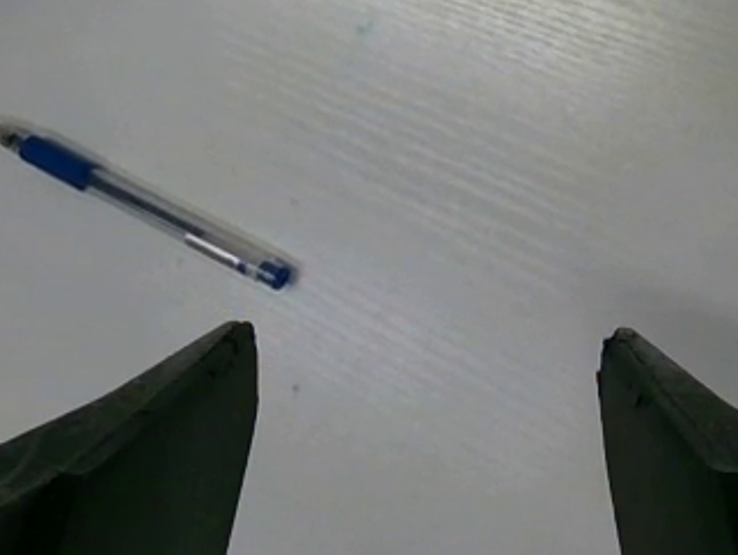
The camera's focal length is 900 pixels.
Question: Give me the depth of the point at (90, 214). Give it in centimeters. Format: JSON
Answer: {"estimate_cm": 33.4}

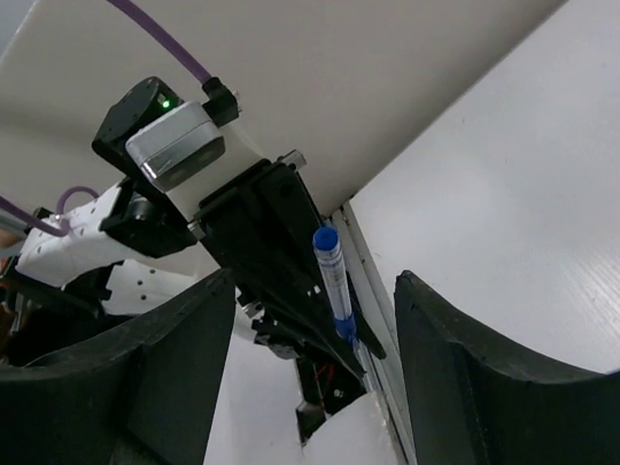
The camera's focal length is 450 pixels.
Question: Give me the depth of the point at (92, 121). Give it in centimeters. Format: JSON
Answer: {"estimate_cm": 67.8}

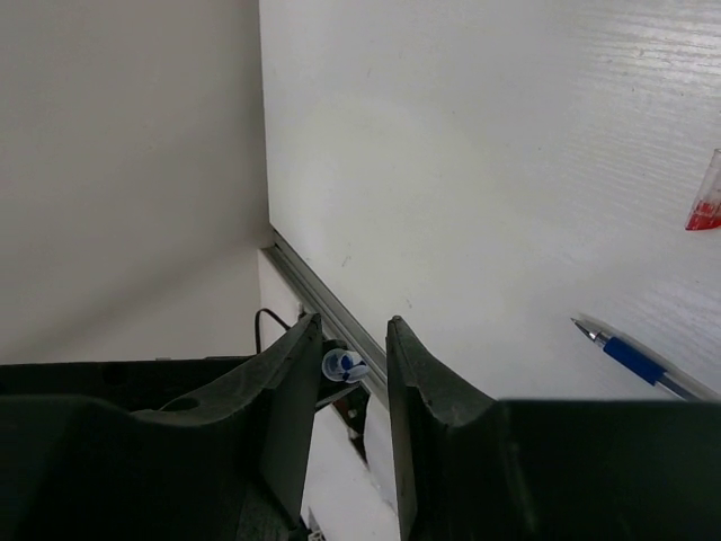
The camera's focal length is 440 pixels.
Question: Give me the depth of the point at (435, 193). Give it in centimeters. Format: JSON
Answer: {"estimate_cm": 35.0}

